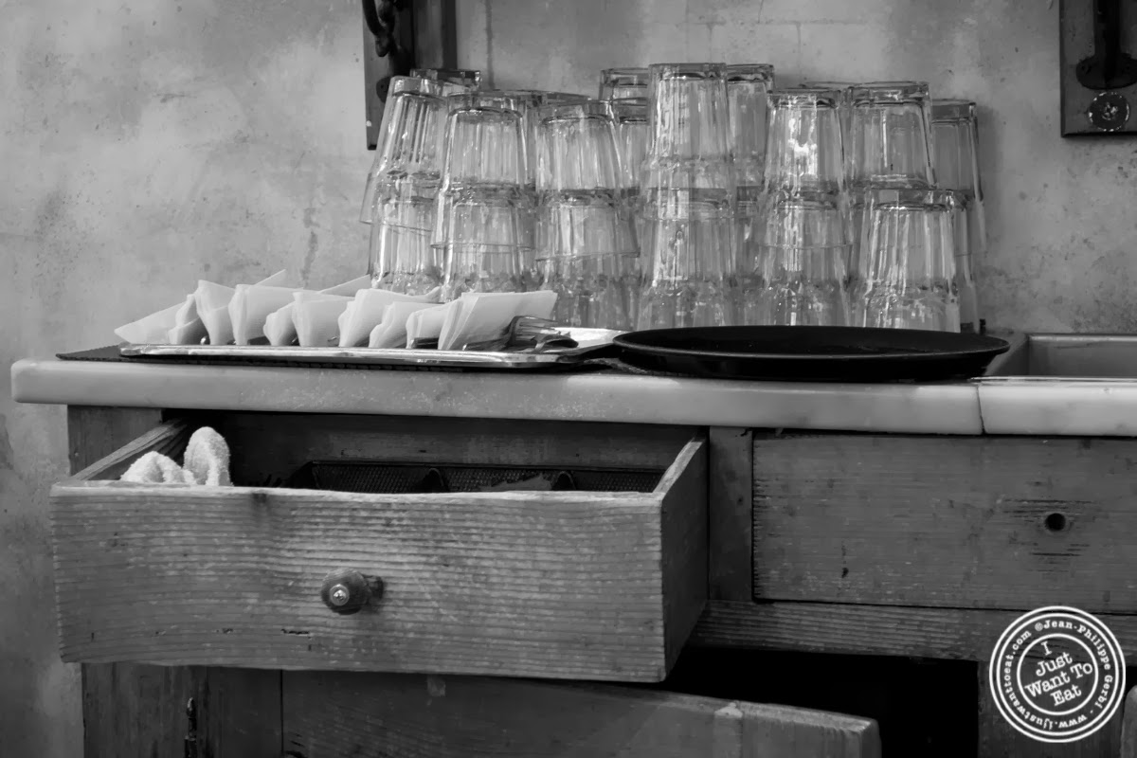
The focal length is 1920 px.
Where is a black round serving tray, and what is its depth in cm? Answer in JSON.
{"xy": [809, 353], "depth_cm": 174.1}
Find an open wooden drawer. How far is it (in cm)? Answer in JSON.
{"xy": [388, 554], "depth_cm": 158.1}
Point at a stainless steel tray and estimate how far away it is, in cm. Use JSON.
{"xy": [385, 356], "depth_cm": 176.3}
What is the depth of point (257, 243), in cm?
252.4
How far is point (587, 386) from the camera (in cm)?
173.6
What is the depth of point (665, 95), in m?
2.05
